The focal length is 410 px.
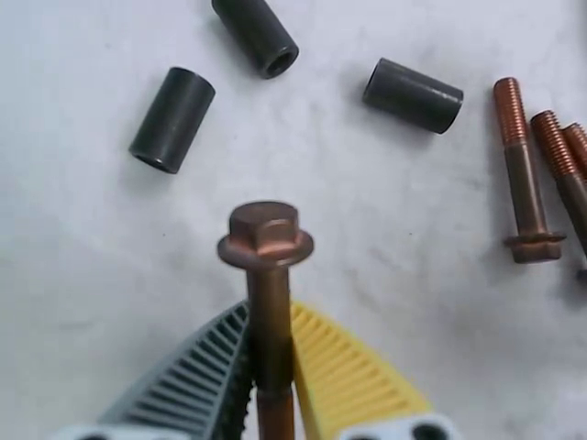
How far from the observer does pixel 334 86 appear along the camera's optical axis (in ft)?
0.559

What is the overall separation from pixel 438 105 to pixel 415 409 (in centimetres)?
11.3

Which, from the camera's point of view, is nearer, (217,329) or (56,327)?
(217,329)

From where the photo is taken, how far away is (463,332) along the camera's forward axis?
6.34 inches

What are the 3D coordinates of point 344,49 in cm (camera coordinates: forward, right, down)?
(17.4, 2.1, -7.3)

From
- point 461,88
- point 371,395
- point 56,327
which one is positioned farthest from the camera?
point 461,88

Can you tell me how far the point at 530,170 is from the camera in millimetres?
163

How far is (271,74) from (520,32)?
0.116m

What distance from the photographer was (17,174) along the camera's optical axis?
0.151m

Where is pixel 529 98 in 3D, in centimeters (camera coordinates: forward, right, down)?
(18.0, 10.2, -5.4)

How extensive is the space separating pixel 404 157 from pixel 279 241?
9.3 centimetres

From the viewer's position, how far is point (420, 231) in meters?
0.165

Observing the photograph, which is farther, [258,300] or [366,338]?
[366,338]

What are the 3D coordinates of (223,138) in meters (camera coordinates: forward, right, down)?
(0.161, -0.028, -0.033)

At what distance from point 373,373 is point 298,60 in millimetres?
129

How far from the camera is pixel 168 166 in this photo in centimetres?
14.3

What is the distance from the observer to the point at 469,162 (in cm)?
17.2

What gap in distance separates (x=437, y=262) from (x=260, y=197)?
7.4 cm

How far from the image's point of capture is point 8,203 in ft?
0.490

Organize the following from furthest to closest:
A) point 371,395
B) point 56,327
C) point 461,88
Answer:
point 461,88 > point 56,327 > point 371,395

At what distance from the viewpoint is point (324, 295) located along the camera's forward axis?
0.156 meters
